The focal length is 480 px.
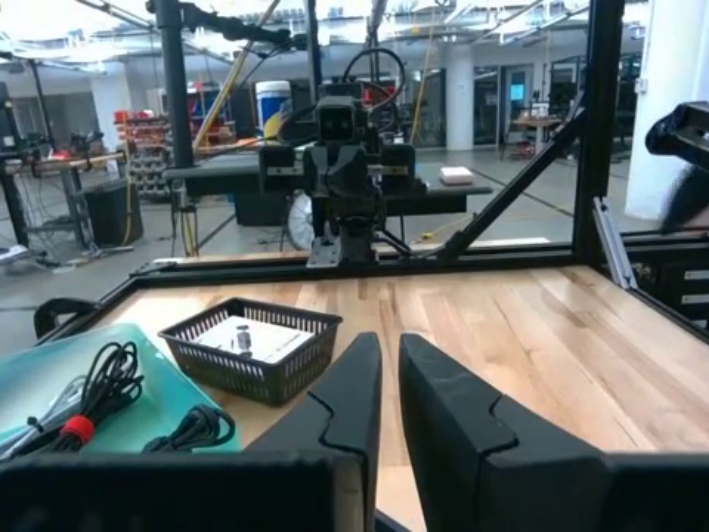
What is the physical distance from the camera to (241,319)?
663 millimetres

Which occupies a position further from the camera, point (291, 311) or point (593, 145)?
point (593, 145)

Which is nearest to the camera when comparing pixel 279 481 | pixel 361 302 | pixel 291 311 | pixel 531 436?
pixel 279 481

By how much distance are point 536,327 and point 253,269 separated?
0.56 metres

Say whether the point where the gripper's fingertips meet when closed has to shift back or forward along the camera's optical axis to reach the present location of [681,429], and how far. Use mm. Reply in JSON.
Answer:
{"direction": "forward", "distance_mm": 349}

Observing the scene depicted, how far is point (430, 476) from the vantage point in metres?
0.08

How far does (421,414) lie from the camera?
0.08 meters

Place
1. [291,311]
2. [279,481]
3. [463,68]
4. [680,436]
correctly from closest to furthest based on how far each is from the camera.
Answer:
[279,481] → [680,436] → [291,311] → [463,68]

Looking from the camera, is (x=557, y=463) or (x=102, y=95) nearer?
(x=557, y=463)

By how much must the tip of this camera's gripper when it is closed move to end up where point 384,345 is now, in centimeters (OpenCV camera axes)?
(3.4, 9.0, 55.9)

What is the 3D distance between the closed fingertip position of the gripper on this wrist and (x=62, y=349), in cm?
52.5

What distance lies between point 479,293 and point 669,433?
398mm

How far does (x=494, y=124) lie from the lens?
4.74 meters

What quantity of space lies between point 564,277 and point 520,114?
14.194ft

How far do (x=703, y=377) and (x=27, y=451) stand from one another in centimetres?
71.2

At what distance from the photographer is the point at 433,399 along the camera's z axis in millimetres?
76

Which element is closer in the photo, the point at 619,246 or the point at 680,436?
the point at 680,436

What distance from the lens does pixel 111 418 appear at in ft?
1.66

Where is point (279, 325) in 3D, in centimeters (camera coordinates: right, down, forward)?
(-10.0, 8.0, 63.7)

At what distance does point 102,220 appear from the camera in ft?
14.81

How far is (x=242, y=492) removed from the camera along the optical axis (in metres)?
0.04

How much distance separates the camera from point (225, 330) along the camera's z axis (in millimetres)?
636

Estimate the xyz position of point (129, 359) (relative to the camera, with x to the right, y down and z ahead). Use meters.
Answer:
(-0.263, 0.109, 0.549)

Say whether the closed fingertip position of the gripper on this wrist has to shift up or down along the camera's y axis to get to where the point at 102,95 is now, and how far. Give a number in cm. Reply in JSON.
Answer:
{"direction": "up", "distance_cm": 173.6}

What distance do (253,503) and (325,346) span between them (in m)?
0.56

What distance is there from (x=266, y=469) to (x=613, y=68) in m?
0.96

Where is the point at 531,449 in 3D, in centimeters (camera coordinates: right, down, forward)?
(2.2, 2.3, 5.9)
